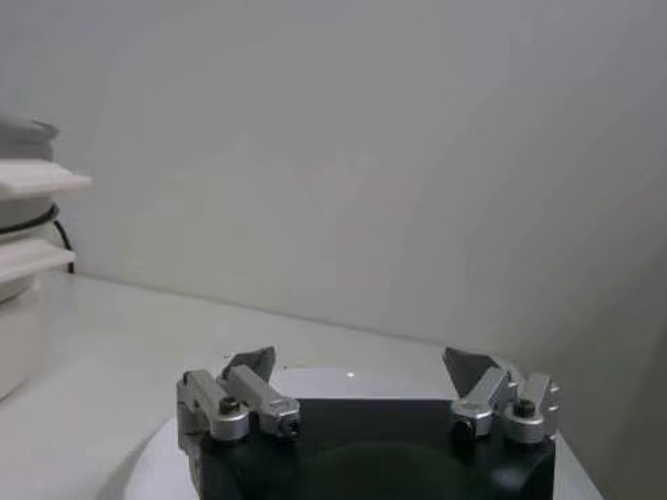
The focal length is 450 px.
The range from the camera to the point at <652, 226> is 576 millimetres.
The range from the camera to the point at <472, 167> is 583 millimetres.
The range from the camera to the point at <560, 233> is 589 millimetres.
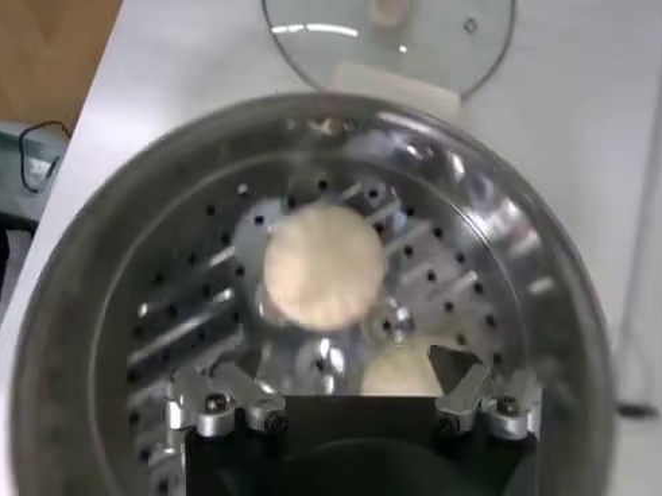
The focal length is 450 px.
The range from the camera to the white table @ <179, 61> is 476 millimetres.
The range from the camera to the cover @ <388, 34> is 493 millimetres.
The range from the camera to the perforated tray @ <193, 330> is 281 millimetres.
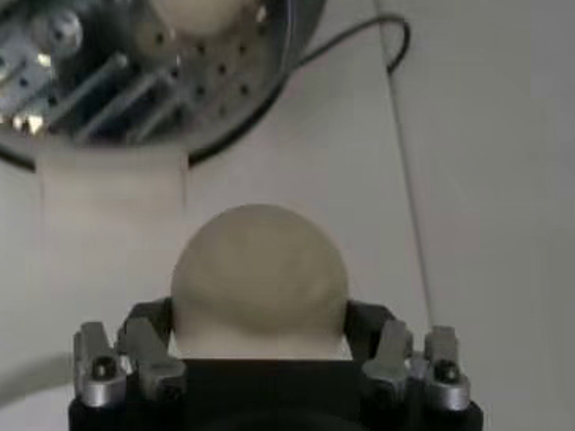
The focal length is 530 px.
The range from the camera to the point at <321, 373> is 165 millimetres.
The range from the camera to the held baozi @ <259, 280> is 228 millimetres.
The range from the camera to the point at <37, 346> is 431 millimetres.
